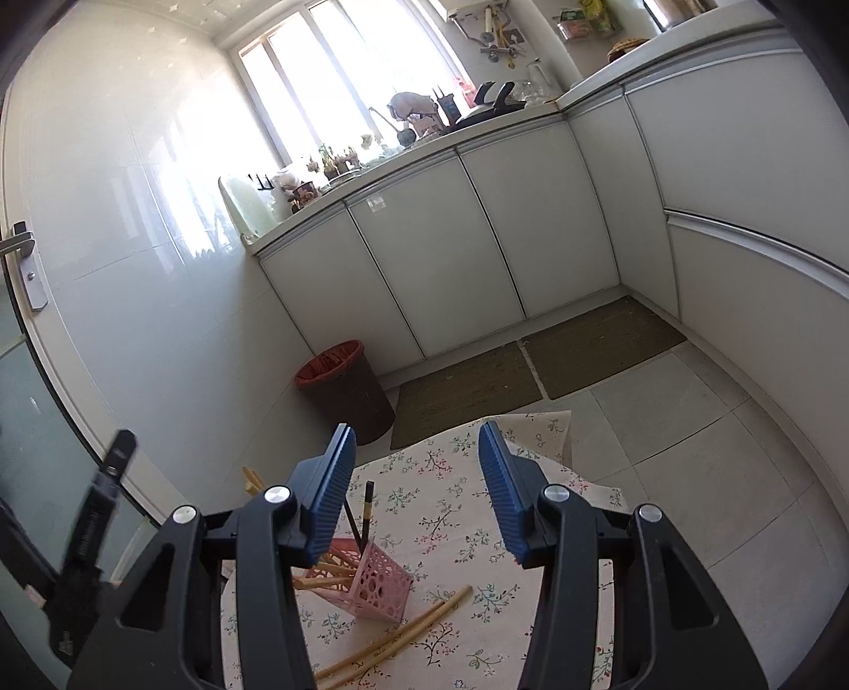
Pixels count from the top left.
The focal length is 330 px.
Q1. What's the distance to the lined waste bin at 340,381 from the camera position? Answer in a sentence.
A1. From the viewpoint of this photo, the lined waste bin at 340,381 is 96.9 centimeters away.

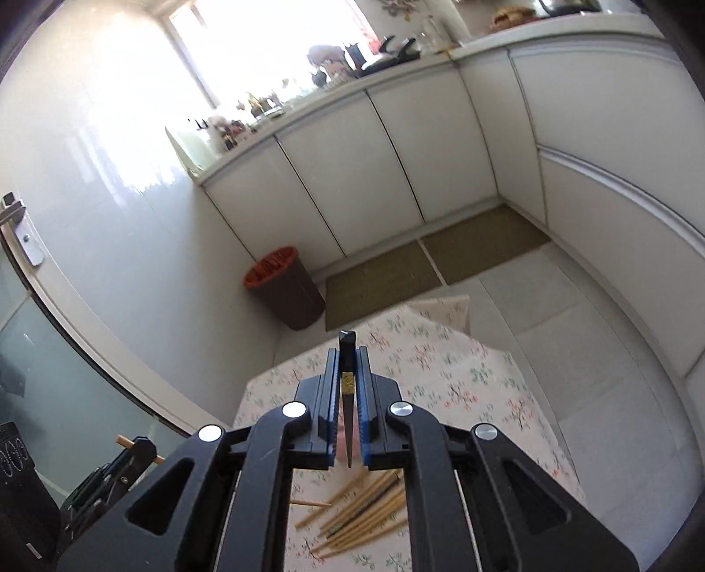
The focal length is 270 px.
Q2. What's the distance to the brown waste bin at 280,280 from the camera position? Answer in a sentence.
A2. From the viewpoint of this photo, the brown waste bin at 280,280 is 100.2 centimeters away.

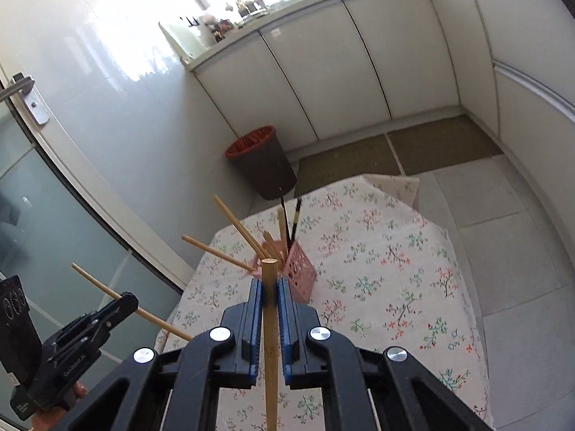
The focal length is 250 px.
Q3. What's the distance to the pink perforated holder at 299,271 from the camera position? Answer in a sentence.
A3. From the viewpoint of this photo, the pink perforated holder at 299,271 is 40.9 centimeters away.

